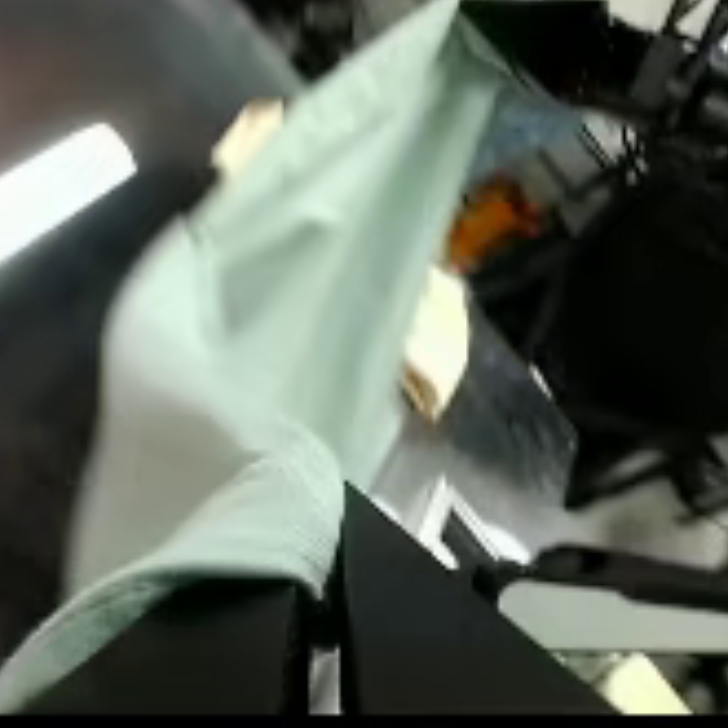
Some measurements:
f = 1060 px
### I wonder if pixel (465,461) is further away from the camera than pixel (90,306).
Yes

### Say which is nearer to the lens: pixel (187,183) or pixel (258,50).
Pixel (187,183)

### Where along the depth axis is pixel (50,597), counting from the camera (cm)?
61 cm

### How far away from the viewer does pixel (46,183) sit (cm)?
79 cm

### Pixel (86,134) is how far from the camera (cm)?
86 cm

